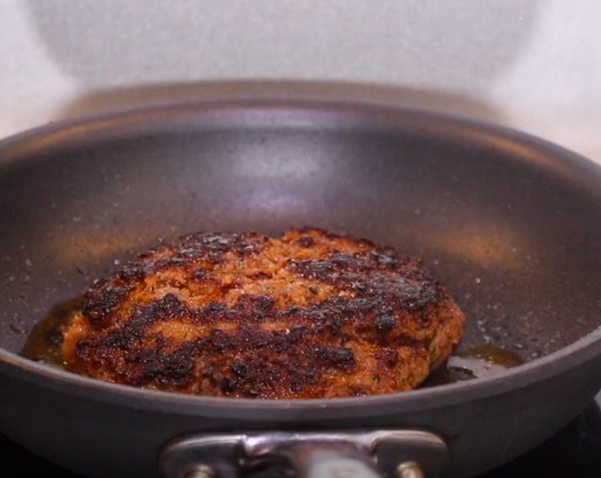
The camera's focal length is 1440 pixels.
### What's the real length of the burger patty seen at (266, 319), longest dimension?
approximately 125 millimetres

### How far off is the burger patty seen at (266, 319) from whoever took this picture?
approximately 456 millimetres

